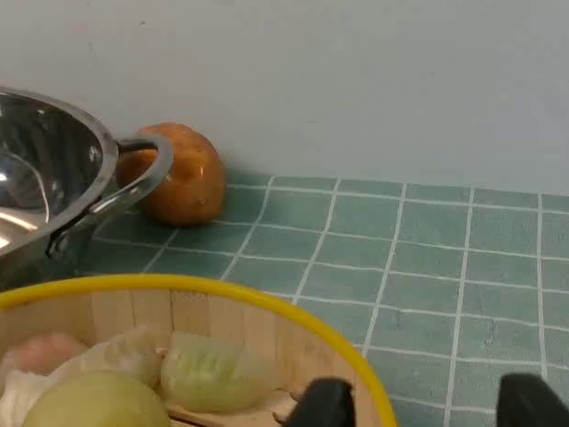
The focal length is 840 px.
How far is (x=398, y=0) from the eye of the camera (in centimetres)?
56.0

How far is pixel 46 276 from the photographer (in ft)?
1.519

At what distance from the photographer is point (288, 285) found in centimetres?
52.1

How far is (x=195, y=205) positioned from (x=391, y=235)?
13.3 cm

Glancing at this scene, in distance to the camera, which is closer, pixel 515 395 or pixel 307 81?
pixel 515 395

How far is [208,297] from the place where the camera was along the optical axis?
399mm

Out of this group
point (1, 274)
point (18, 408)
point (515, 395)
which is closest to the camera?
point (515, 395)

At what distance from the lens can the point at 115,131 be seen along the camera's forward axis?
0.676 meters

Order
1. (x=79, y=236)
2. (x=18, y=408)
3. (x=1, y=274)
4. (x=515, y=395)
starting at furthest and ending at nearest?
(x=79, y=236) → (x=1, y=274) → (x=18, y=408) → (x=515, y=395)

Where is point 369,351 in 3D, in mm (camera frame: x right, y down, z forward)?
(46, 76, 457)

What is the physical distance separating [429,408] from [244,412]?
0.093 metres

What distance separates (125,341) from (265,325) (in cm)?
6.5

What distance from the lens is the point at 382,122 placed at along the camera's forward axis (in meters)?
0.609

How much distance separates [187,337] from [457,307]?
17.1 cm

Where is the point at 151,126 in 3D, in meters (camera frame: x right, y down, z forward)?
(-0.093, -0.062, 0.615)

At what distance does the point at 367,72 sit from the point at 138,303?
0.864ft

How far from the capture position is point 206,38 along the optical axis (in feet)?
2.016

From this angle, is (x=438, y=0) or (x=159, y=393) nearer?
(x=159, y=393)

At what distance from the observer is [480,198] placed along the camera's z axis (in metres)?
0.610

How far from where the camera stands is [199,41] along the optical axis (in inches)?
24.28

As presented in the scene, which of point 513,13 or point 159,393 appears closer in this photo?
point 159,393

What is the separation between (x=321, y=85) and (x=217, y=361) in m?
0.280

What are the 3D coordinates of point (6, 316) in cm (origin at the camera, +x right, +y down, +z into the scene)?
(-12.6, 4.8, 40.8)
